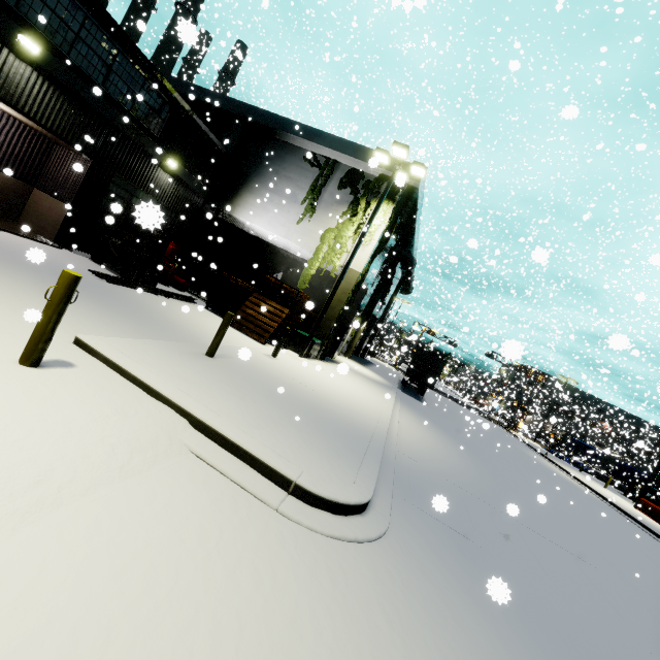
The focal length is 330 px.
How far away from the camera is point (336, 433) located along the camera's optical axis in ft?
23.4

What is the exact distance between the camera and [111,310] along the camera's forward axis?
321 inches

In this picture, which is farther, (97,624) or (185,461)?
(185,461)

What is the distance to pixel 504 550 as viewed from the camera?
635 cm

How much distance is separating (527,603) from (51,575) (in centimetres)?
598

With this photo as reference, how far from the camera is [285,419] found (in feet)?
21.1

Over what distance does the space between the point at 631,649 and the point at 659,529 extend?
22.3 m

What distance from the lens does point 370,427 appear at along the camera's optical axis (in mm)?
9109

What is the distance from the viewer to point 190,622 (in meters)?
2.36

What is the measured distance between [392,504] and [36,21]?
51.7 ft

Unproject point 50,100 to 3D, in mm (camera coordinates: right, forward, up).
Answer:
(-8875, 10461, 7274)

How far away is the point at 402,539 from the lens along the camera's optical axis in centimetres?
486

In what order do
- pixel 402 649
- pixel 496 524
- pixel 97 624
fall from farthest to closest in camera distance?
pixel 496 524, pixel 402 649, pixel 97 624

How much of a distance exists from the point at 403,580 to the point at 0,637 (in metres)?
3.70

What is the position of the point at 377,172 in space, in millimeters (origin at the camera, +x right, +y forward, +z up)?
(2452, 16875, 8042)

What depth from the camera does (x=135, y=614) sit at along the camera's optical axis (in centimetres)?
224

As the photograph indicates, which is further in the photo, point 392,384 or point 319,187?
point 392,384

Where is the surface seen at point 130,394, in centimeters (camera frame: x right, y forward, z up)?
(-287, 474, -93)

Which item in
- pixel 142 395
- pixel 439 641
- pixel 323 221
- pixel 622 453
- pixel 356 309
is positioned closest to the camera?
pixel 439 641

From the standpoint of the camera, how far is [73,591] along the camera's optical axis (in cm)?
219

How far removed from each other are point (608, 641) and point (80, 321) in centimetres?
1046

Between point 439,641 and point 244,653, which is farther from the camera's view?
point 439,641

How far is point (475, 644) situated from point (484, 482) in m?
8.11
